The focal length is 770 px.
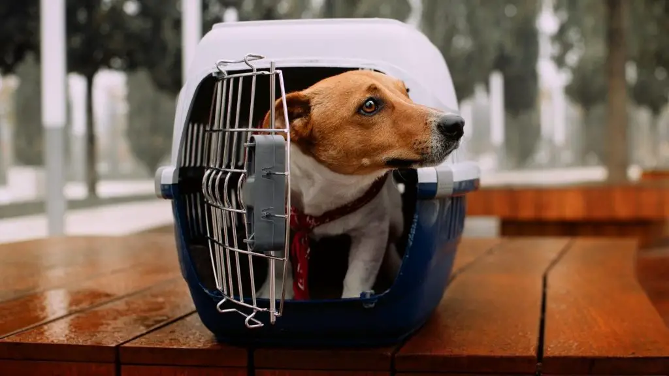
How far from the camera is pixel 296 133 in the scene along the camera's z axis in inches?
44.0

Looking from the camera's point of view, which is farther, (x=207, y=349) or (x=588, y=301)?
(x=588, y=301)

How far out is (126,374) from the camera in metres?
1.17

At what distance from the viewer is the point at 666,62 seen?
19.3 ft

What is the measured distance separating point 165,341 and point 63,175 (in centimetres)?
269

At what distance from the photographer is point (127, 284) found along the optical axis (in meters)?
1.84

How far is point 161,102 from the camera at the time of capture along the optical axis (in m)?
3.96

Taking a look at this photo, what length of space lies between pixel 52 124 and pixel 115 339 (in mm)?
2561

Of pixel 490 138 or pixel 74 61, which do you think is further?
pixel 490 138

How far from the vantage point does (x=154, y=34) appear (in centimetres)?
389

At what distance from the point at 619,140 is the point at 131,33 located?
3321 mm

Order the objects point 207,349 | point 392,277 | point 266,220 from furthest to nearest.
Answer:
point 392,277
point 207,349
point 266,220

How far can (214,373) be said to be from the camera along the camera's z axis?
3.78 ft

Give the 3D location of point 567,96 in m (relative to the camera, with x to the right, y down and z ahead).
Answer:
(1.77, -0.69, 5.81)

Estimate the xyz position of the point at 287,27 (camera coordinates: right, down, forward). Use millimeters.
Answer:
(-73, -250, 1189)

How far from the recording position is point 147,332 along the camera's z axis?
128 centimetres

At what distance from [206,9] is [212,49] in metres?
2.56

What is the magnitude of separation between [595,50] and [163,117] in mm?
3381

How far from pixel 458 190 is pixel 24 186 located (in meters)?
2.86

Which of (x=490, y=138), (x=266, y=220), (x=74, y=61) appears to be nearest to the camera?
(x=266, y=220)

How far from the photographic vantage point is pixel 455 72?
5.31 metres

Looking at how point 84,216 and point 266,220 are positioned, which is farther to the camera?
point 84,216

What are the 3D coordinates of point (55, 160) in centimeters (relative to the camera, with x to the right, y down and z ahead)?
(-132, -13, 362)
